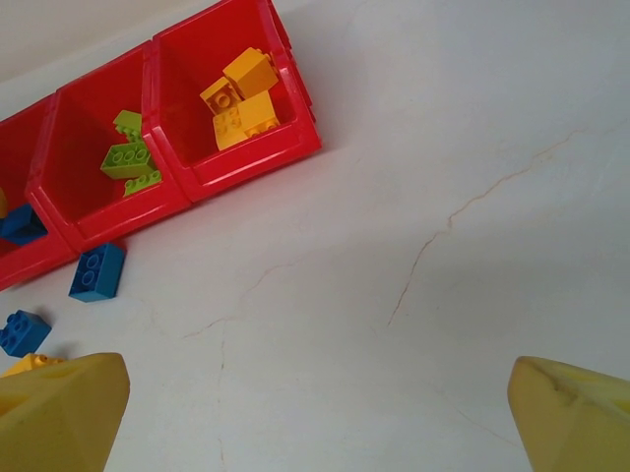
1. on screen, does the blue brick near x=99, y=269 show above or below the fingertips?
above
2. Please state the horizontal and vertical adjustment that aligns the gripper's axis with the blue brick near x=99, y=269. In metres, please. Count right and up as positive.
[-0.19, -0.11]
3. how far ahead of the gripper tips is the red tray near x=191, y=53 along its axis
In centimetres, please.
36
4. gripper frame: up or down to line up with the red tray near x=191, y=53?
up
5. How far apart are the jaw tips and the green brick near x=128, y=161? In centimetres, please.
37
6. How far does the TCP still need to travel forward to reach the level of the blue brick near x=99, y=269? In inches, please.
8
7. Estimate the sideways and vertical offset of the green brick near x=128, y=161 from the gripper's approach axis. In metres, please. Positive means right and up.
[-0.19, -0.04]
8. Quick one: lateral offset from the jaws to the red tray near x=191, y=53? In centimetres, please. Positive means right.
-13
